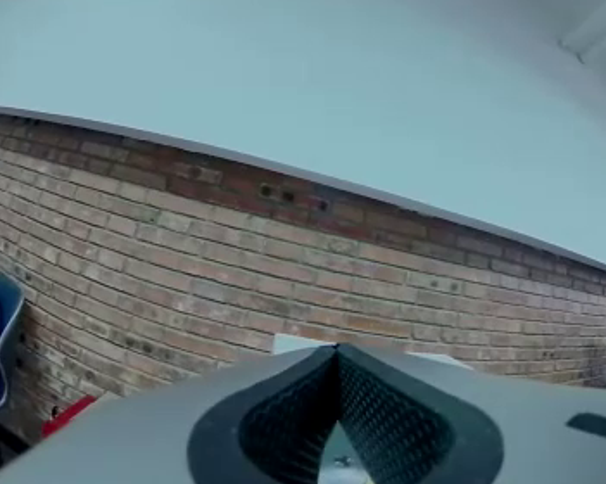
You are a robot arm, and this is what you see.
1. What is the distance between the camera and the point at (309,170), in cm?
That's 72.9 cm.
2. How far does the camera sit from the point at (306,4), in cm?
About 78.8 cm from the camera.
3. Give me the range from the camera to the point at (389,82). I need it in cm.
78.1 cm.
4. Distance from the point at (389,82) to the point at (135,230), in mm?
I get 1007 mm.
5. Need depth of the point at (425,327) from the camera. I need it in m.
It's about 0.854 m away.
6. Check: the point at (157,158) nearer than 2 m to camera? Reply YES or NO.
YES
